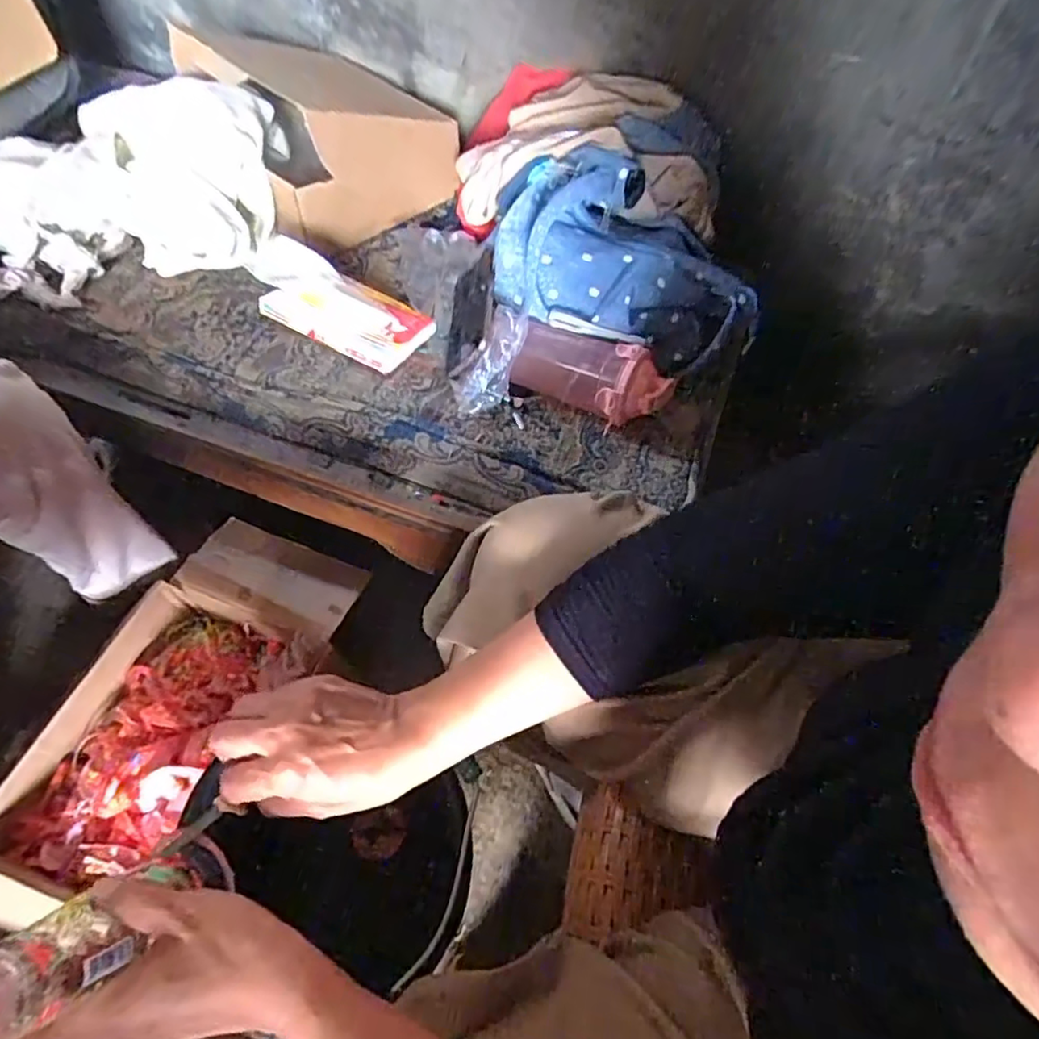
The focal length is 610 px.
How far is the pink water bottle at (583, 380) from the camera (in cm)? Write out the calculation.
Edges: (522, 343), (669, 400)
Actual span: about 17.7 cm
Span in the image = sqrt((669 - 522)^2 + (400 - 343)^2) = 158 px
Depth = focal length * actual span / span in the image = 610 * 17.7 / 158 = 68.3 cm
